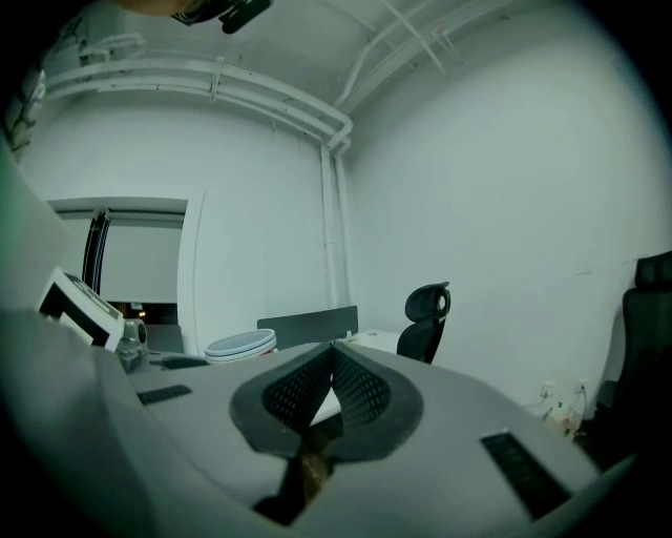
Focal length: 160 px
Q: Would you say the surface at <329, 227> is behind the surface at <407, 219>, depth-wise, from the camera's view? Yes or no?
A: Yes
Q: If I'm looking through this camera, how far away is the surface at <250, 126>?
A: Looks like 111.4 centimetres.
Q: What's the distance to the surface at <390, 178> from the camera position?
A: Somewhere near 131.5 centimetres.
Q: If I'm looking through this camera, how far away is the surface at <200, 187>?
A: Somewhere near 83.9 centimetres.
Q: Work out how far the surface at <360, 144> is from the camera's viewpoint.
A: Around 158.8 centimetres.
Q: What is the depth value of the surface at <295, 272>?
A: 120.0 centimetres.
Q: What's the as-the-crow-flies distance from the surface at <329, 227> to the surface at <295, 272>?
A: They're about 50.6 centimetres apart.
